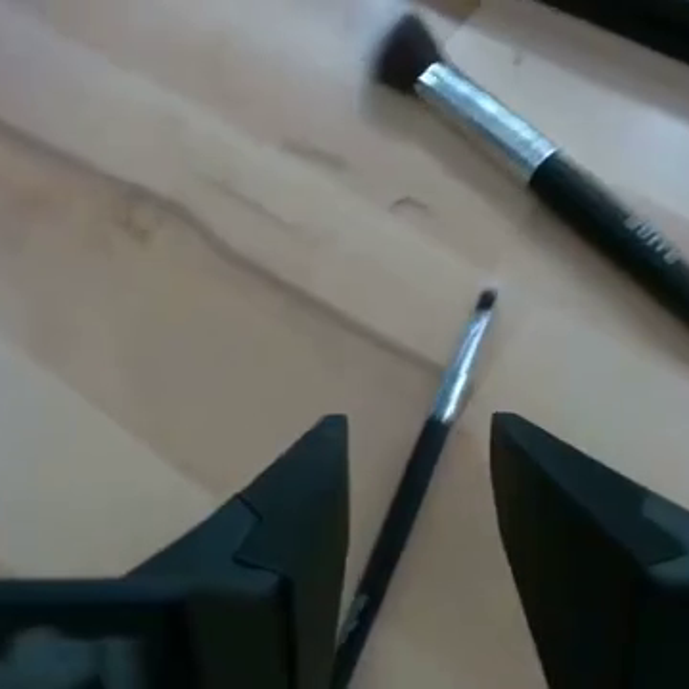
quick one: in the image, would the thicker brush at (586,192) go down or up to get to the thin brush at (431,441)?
down
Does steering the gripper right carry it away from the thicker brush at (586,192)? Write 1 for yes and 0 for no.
0
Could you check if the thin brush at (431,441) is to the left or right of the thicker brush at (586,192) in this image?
left
